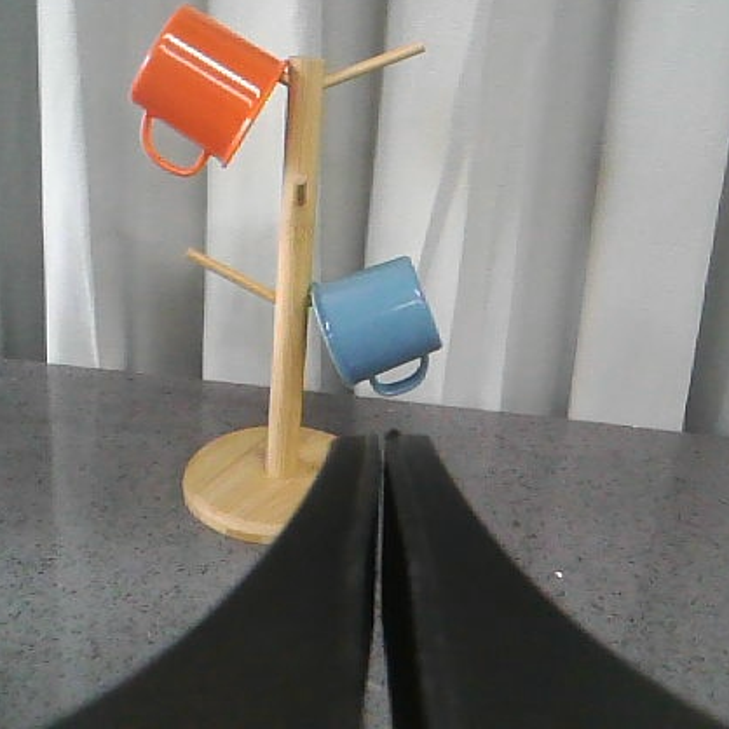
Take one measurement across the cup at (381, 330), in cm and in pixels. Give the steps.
Actual size ≈ 6.7 cm
Edges: (328, 348), (430, 314)
Size in pixels = √((430 - 328)² + (348 - 314)²) = 108 px
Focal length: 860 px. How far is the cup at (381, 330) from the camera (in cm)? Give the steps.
Distance = focal length · actual size / size in pixels = 860 · 6.7 / 108 = 53.4 cm
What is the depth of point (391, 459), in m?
0.110
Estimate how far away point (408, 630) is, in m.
0.080
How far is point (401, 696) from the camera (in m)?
0.081
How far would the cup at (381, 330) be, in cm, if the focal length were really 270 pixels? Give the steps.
Distance = focal length · actual size / size in pixels = 270 · 6.7 / 108 = 16.8 cm
